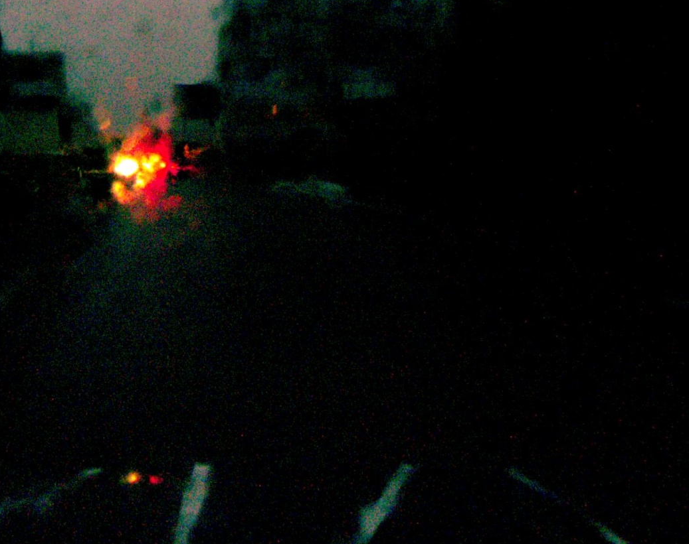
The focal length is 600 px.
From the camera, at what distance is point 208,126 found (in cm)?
6761

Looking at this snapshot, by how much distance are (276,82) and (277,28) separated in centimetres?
393

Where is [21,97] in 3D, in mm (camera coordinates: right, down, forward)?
(-24251, -12932, 41129)

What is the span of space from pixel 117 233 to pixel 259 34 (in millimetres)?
33041

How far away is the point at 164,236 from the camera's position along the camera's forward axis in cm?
1240

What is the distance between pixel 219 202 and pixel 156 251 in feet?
35.2

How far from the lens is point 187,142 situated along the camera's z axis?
65.8 m

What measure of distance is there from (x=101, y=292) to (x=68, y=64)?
46577 millimetres

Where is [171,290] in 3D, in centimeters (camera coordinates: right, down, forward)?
(-217, 28, 765)

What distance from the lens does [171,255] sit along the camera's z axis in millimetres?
10126

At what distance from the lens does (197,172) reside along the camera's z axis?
3913 centimetres

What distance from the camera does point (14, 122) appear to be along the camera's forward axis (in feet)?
138

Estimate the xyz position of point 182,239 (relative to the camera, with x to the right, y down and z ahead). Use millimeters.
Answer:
(-3192, -570, 11947)

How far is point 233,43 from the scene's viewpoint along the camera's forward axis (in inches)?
1611

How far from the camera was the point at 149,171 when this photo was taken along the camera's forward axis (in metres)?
52.2

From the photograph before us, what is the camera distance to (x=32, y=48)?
45224 millimetres
